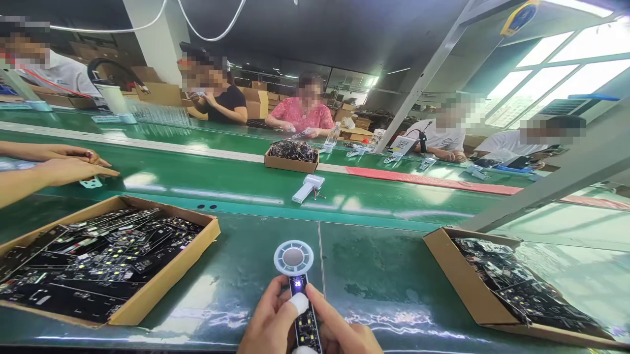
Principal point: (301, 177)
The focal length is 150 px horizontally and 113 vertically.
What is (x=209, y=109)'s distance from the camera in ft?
4.377

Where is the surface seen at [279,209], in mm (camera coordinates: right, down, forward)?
(-61, 117, 421)

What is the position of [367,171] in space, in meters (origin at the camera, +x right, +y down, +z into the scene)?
(0.319, -0.041, 0.748)

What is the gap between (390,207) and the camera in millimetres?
512

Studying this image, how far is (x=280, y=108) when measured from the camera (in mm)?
1102

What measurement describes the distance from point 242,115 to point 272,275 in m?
1.316

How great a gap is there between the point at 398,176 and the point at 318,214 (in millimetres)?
553

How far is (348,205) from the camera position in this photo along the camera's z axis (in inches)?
19.07

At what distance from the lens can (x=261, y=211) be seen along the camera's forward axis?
1.339 feet

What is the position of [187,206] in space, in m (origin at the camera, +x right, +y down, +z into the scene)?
(-0.277, 0.094, 0.374)

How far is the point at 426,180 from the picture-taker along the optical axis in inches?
29.98

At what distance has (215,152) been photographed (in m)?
0.658

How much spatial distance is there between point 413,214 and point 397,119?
715 millimetres

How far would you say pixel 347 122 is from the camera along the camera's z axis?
322.5 centimetres

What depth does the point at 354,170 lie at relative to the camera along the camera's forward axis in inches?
28.39

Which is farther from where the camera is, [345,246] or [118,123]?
[118,123]

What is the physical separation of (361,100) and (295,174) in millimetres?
8508

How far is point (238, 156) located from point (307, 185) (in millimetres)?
348

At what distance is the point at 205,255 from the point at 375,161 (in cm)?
121.8
